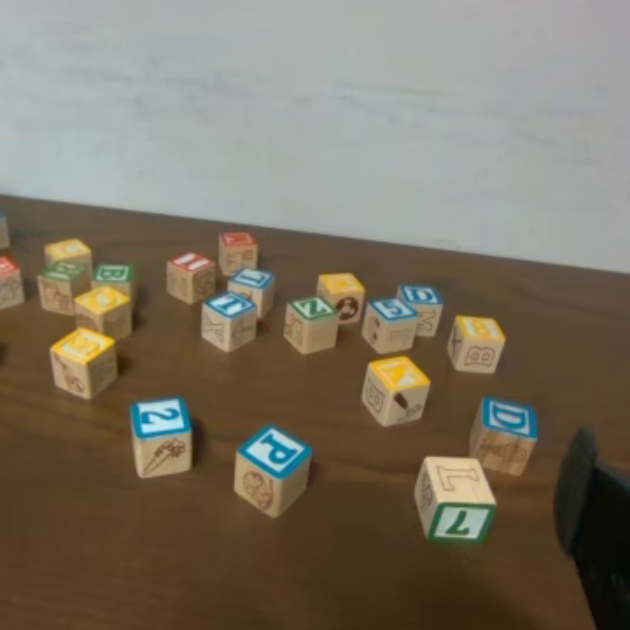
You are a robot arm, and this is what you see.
### Does shifting the gripper rightward move it away from the blue-faced cube at (504,427)?
no

### Going by the image alone, is the block at (275,455) on the right or the left of the blue-faced cube at (504,427)?
left

